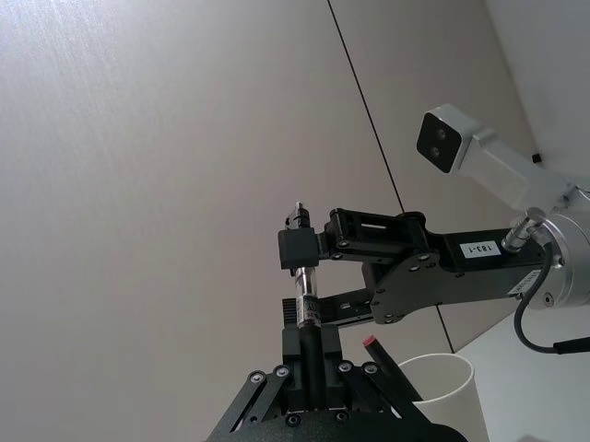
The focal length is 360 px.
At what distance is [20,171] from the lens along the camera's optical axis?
1.281 feet

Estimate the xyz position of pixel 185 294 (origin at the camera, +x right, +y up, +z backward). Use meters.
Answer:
(-0.136, -0.096, -0.443)

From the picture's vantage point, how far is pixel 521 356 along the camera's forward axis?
1.721ft

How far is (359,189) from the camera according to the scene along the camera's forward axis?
1.878 feet

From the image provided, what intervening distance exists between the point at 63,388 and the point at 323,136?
45.3cm

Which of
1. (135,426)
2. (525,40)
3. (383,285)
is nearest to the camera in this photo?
(383,285)

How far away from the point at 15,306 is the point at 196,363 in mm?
201

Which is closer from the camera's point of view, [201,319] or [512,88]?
[201,319]

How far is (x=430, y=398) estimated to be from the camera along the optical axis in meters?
0.375

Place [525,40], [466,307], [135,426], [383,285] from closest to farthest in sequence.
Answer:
[383,285], [135,426], [466,307], [525,40]

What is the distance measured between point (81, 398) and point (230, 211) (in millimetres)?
265

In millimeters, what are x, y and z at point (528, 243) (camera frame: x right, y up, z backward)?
(137, -17, -213)

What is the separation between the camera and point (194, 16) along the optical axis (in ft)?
1.637

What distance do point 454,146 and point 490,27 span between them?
68.7cm

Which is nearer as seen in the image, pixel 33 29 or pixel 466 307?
pixel 33 29

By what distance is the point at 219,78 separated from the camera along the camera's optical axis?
0.501 meters

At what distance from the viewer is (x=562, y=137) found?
2.430 ft

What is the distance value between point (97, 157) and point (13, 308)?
0.182 meters

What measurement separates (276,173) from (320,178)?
0.071 meters

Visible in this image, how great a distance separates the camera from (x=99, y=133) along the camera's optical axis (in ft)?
1.404

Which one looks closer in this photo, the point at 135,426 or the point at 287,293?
the point at 135,426

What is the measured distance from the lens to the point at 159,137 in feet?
1.497

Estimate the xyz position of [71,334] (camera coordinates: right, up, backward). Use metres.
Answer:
(-0.243, -0.129, -0.388)
